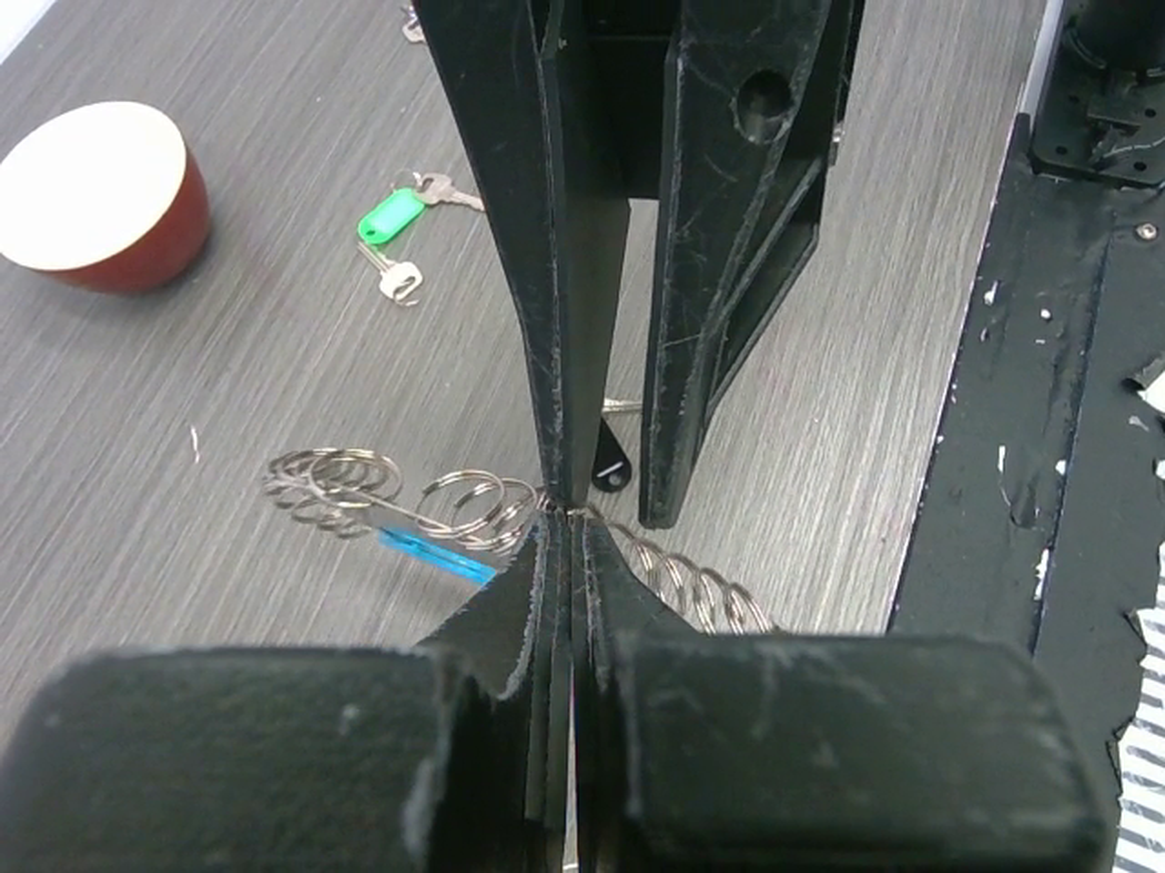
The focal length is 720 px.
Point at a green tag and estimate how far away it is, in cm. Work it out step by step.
Position in the image: (403, 208)
Edge pixels: (363, 239), (416, 196)
Apparent size = sqrt((416 - 363)^2 + (239 - 196)^2) = 68 px
Actual size ≈ 4.2 cm
Distance from the camera = focal length * actual size / apparent size = 720 * 4.2 / 68 = 44.5 cm
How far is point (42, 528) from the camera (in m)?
0.388
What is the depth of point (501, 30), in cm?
10.6
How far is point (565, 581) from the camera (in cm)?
10.3
